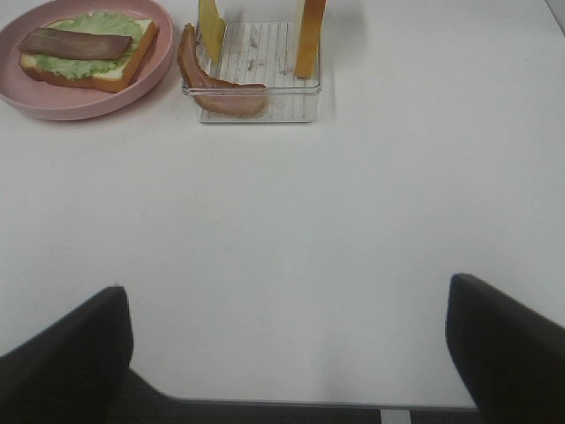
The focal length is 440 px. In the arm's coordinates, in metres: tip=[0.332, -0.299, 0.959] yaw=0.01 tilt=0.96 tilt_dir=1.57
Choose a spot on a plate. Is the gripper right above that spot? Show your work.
Plate: pixel (44, 101)
Where the gripper would land: (269, 421)
Error right in the picture ~ -0.236 m
Error up in the picture ~ 0.301 m
Picture right, in the arm's axes = (cos(yaw), sin(yaw)) = (cos(0.01), sin(0.01)) = (1.000, 0.010)
Picture up, in the arm's axes = (-sin(yaw), cos(yaw)) = (-0.010, 1.000)
Move = error right * picture right + error up * picture up = -0.236 * (1.000, 0.010) + 0.301 * (-0.010, 1.000) = (-0.239, 0.299) m
Goal = tip + move = (0.332, -0.299) + (-0.239, 0.299) = (0.093, 0.000) m
Length of the move = sqrt((-0.239)**2 + 0.299**2) = 0.383 m
Lined up (within 0.02 m)? 0.383 >= 0.02, so no
